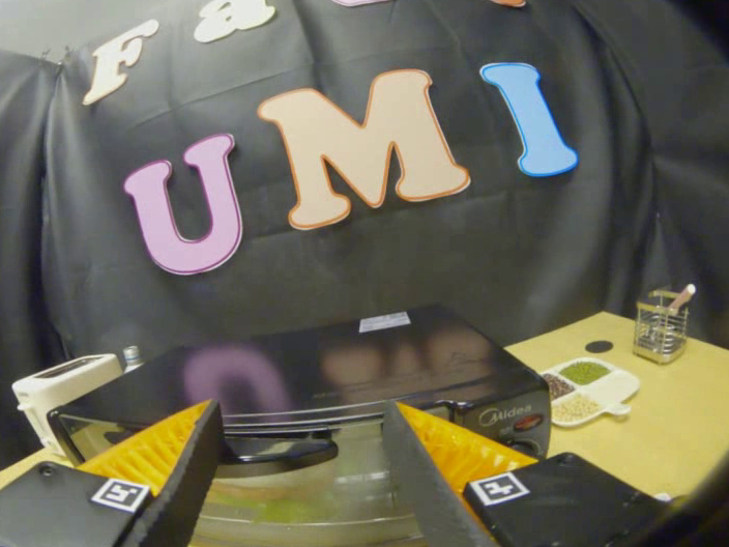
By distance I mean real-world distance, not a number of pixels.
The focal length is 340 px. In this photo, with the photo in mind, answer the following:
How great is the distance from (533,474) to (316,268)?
595 millimetres

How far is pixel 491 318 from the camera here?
657 mm

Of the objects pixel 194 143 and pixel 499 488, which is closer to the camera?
pixel 499 488

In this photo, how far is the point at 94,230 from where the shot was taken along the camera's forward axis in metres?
0.637

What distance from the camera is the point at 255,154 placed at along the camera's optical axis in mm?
618

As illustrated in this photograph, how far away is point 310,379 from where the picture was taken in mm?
215

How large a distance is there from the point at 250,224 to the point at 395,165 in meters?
0.312

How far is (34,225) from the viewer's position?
59.3cm

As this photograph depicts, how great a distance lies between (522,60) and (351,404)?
0.878 metres

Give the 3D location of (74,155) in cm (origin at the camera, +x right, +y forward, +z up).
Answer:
(-78.3, 62.4, 38.4)

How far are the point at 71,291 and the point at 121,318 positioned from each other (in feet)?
0.635

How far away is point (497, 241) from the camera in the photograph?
637 mm

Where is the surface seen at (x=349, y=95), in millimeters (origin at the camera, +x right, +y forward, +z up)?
(-16, 603, 413)

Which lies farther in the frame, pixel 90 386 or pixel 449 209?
pixel 449 209

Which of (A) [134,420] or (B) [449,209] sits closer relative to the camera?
(A) [134,420]

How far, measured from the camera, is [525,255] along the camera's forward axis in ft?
2.101

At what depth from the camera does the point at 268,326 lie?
659 millimetres
